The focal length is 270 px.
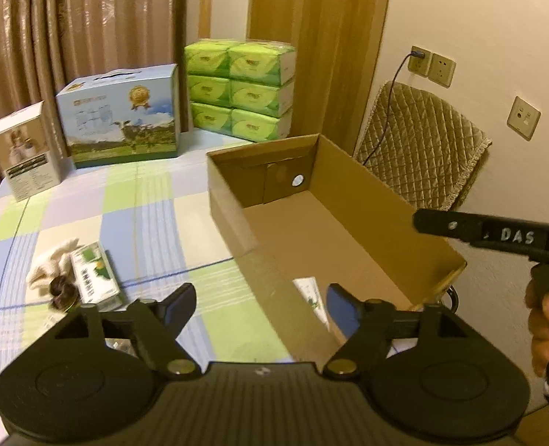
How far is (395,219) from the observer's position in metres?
0.377

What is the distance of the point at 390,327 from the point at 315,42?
2.711ft

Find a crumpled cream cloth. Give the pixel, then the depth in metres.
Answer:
(53, 261), 0.304 metres

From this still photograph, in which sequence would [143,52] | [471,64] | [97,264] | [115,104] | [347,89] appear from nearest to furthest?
[97,264], [115,104], [471,64], [347,89], [143,52]

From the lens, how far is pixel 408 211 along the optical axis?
34.8 centimetres

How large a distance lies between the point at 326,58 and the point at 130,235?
0.736 metres

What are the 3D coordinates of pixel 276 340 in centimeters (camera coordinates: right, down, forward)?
(0.4, 15.0, 32.9)

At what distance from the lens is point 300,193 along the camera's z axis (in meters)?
0.548

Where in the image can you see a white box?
(25, 151)

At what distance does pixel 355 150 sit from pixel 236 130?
56.1 cm

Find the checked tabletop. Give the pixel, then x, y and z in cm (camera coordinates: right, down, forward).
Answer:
[151, 216], at (-22.0, -1.2, 46.3)

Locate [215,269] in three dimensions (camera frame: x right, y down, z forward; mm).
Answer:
(-88, 69, 401)

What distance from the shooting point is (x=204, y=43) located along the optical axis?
0.553 metres

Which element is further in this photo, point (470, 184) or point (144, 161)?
point (470, 184)

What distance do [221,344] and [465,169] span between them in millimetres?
707

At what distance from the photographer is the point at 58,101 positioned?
41.2 centimetres

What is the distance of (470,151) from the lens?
1.890 feet

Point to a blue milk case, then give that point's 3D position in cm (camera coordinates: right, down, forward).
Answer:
(120, 116), at (-32.8, -22.9, 49.2)

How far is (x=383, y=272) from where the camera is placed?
0.425 metres

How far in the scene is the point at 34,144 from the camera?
395 mm

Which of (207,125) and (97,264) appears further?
(207,125)
